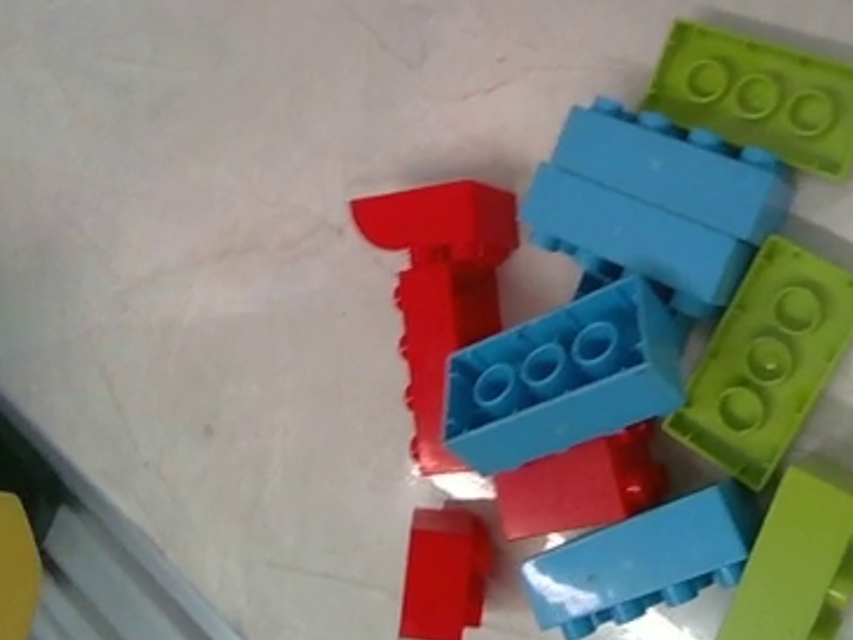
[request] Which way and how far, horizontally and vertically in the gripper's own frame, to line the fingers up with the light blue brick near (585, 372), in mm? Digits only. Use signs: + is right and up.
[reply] (28, -79)
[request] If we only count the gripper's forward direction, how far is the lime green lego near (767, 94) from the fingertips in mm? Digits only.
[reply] 184
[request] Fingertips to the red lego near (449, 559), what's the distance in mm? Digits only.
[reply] 193
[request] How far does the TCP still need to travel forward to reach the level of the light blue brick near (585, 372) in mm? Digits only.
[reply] 130
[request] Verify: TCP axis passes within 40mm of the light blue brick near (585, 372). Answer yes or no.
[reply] No.
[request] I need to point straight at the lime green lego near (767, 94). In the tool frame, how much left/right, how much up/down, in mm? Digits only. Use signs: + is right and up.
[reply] (83, -20)
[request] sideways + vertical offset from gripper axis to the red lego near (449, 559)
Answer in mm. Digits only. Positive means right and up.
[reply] (-9, -145)
